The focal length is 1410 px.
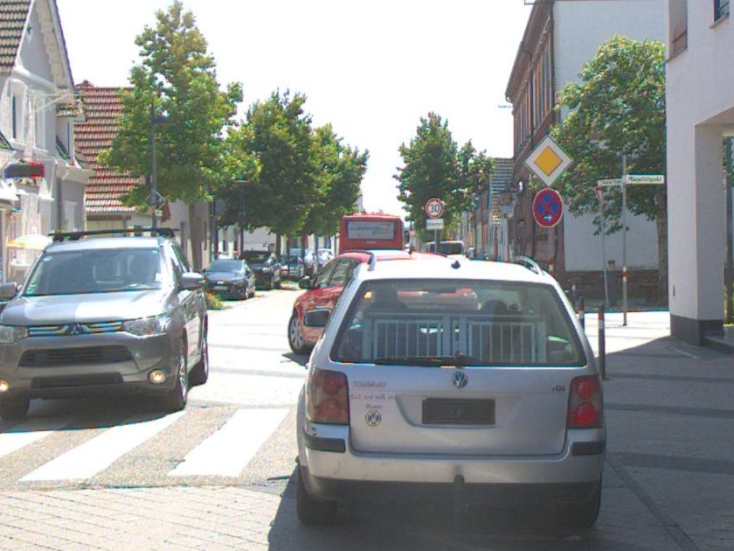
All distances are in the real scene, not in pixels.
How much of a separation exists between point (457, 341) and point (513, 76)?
201 ft

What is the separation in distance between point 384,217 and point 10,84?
67.1 ft

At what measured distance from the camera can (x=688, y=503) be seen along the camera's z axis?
831cm

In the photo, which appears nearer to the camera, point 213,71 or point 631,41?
point 631,41

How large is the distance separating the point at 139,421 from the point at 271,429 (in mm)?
1479

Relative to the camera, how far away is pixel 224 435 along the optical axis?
11.8m

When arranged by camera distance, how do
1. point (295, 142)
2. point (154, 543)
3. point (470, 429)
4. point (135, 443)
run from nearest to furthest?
point (470, 429) < point (154, 543) < point (135, 443) < point (295, 142)

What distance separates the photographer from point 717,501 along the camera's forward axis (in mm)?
8507

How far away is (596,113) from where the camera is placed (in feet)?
126

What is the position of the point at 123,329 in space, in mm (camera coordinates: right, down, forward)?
(-2276, 479, 13382)

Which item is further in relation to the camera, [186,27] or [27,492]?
[186,27]

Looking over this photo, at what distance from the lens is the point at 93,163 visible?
52969 mm

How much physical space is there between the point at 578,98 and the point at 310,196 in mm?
31698

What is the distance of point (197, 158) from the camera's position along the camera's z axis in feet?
150

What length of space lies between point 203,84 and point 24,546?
37526 mm

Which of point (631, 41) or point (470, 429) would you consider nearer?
point (470, 429)

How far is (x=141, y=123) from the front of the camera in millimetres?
44570

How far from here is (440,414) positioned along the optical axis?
278 inches

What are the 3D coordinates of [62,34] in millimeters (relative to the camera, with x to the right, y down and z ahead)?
(-8603, -6509, 40467)

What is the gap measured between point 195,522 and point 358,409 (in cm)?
165

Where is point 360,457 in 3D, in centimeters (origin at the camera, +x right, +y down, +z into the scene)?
(-3, 86, 700)

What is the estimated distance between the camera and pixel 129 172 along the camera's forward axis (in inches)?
2069

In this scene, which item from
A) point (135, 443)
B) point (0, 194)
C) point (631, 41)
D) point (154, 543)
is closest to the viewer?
point (154, 543)
